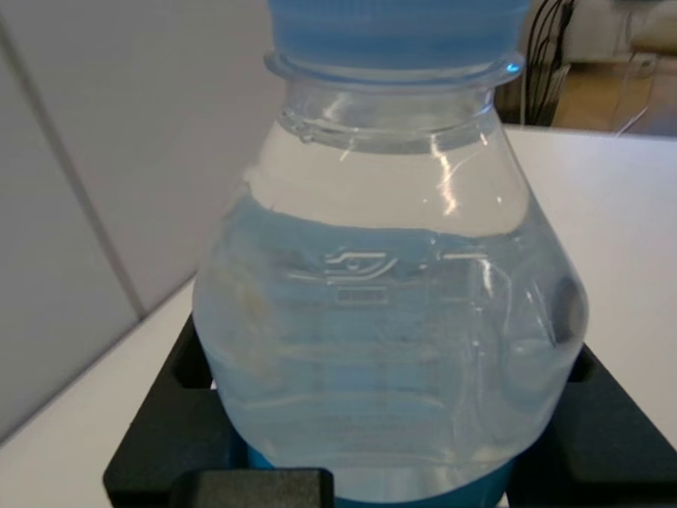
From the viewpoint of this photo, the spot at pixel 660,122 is 192 centimetres away.
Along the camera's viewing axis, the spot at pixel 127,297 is 34 centimetres out.
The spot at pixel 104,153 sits 30 centimetres from the camera.
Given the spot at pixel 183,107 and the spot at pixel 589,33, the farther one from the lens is the spot at pixel 589,33.
